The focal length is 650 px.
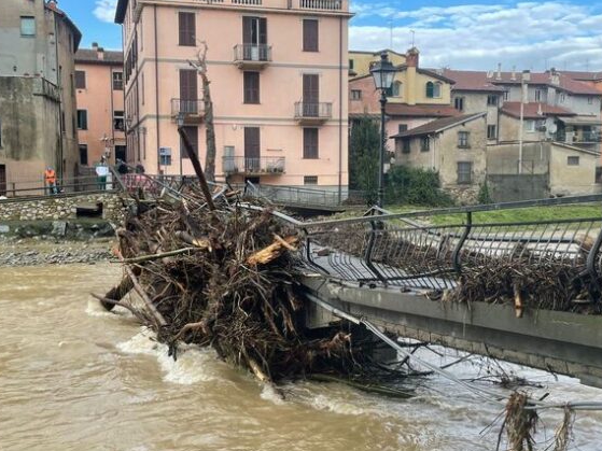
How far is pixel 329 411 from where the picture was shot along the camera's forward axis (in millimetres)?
9096

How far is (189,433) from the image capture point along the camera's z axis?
846 cm

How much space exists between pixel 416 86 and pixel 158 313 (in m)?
47.2

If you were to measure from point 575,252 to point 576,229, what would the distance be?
31cm

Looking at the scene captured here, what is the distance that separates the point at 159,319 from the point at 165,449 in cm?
353

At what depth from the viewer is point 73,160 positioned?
50.7m

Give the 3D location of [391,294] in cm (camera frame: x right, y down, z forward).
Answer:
(108, 82, 777)

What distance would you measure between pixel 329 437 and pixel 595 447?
3294 mm

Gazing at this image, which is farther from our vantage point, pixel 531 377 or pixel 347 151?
pixel 347 151

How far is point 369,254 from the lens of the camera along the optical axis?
8.40 meters

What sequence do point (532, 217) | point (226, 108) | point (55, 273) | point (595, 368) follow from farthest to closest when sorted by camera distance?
point (226, 108), point (532, 217), point (55, 273), point (595, 368)

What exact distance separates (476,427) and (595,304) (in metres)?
4.03

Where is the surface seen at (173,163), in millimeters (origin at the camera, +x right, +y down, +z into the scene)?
(-7854, -3859, 40466)

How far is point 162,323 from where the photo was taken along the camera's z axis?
11167 millimetres

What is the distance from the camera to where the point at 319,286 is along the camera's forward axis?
9355 millimetres

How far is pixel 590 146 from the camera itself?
58.9m

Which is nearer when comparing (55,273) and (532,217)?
(55,273)

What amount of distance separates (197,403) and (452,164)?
3949 centimetres

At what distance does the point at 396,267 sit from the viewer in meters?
8.64

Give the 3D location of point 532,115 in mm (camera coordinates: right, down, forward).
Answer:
(19693, -9341, 55619)

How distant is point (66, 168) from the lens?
1800 inches

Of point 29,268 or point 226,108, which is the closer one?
point 29,268

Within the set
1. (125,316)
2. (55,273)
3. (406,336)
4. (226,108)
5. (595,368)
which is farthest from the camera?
(226,108)
